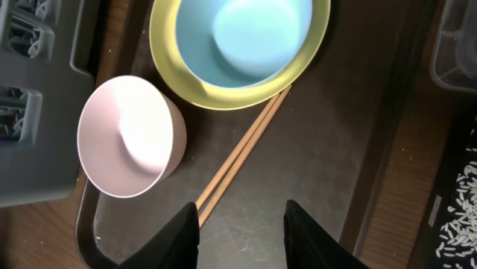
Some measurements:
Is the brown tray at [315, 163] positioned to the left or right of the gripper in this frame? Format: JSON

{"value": "right"}

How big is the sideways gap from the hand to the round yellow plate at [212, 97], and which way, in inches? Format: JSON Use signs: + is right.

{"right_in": -1.0}

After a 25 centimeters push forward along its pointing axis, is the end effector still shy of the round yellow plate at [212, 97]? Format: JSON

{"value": false}

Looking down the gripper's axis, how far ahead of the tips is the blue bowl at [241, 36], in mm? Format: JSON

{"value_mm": 192}

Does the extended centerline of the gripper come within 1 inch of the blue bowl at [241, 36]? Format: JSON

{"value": false}

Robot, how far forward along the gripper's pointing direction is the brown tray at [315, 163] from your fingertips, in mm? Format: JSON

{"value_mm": 120}

